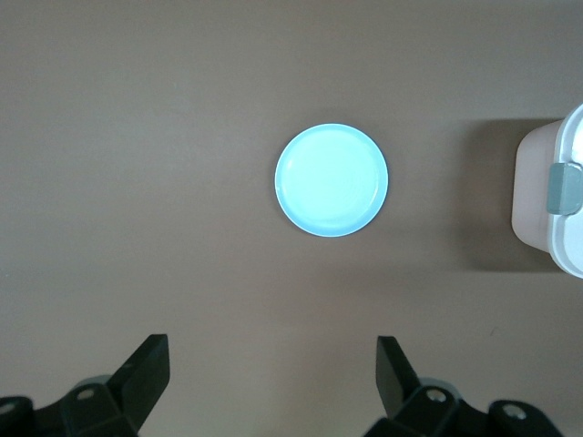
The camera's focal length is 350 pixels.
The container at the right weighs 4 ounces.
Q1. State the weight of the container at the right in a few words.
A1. 4 ounces

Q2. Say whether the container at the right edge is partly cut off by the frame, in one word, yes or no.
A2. Yes

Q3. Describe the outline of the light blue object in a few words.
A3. Round, like a circle

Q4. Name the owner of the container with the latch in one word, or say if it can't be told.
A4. Unknown

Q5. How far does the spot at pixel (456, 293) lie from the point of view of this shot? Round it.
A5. From the viewpoint of this photo, the spot at pixel (456, 293) is 62 cm away.

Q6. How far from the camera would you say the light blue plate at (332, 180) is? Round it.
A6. The camera sees the light blue plate at (332, 180) at a depth of 59 cm.

